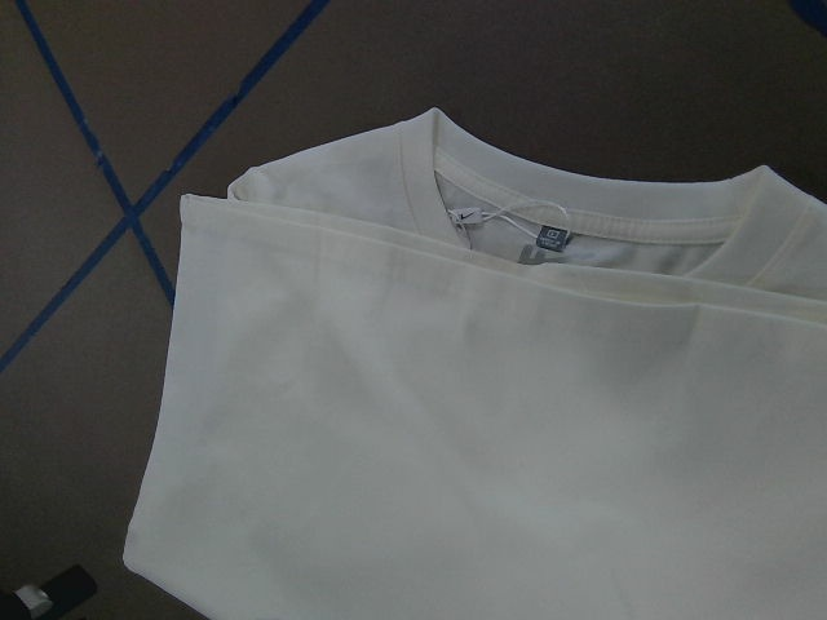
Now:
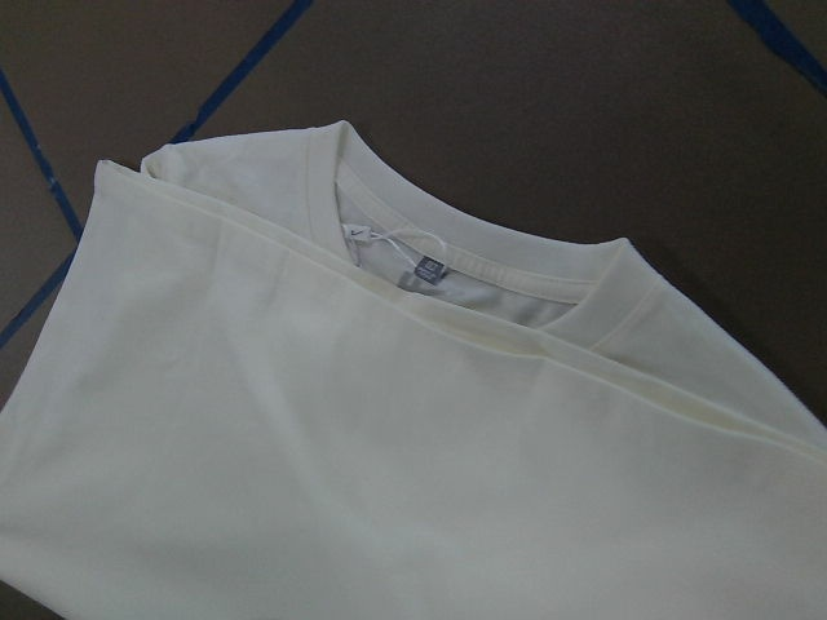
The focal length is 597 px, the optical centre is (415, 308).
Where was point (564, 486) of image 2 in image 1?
[593, 439]
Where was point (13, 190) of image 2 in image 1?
[61, 163]
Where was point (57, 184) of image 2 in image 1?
[103, 157]
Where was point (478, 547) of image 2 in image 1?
[510, 497]
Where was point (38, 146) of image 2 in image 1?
[84, 121]
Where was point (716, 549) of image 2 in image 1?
[739, 497]
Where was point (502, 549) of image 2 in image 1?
[532, 499]
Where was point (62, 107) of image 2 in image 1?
[107, 83]
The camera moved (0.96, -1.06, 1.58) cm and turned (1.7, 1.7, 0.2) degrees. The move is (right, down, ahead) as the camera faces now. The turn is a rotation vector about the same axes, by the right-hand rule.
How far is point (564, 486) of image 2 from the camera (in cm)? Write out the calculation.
In image 1: (593, 439)
Lens distortion: small
With the camera's turn undone = (593, 439) rotated by (-1.7, -1.7, -0.2) degrees = (576, 456)
Parallax in y = 456 - 486 = -30 px
Pixels from centre = 456 - 308 = 148 px
Depth = (focal length · move down - pixels from centre · move ahead) / parallax = (597 · (-1.06) - 148 · 1.58) / (-30) = (-632.82 - 233.84) / (-30) = -866.66 / (-30) = 28.9 cm
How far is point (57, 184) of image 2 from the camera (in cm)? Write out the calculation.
In image 1: (103, 157)
Lens distortion: small
With the camera's turn undone = (103, 157) rotated by (-1.7, -1.7, -0.2) degrees = (82, 175)
Parallax in x = 82 - 57 = 25 px
Pixels from centre = 82 - 415 = -333 px
Depth = (focal length · move right - pixels from centre · move ahead) / parallax = (597 · 0.96 - (-333) · 1.58) / 25 = (573.12 - (-526.14)) / 25 = 1099.26 / 25 = 44.0 cm
